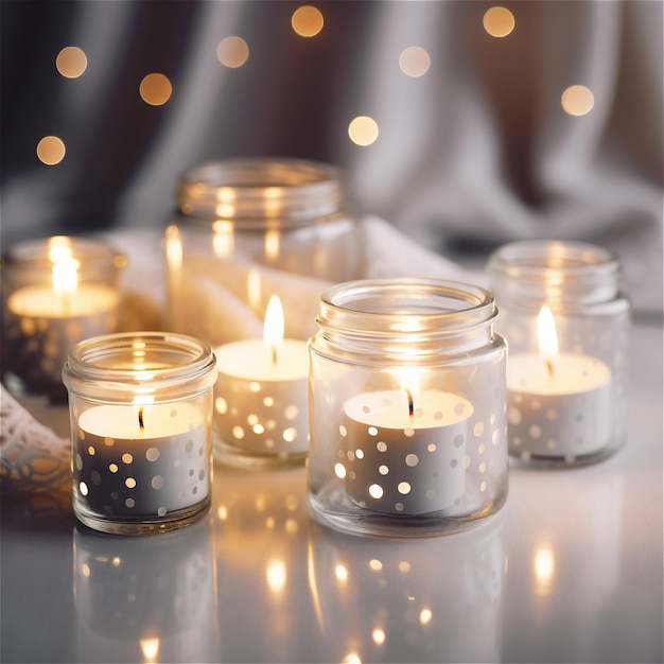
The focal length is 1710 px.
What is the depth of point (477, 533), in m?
0.603
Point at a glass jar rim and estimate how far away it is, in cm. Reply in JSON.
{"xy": [409, 316], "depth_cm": 58.8}
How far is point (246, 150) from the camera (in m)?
0.941
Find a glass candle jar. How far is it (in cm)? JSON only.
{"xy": [406, 408], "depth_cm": 60.4}
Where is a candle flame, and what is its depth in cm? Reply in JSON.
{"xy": [547, 338], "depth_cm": 66.2}
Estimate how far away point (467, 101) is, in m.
0.930
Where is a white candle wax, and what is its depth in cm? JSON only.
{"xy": [140, 458], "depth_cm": 58.9}
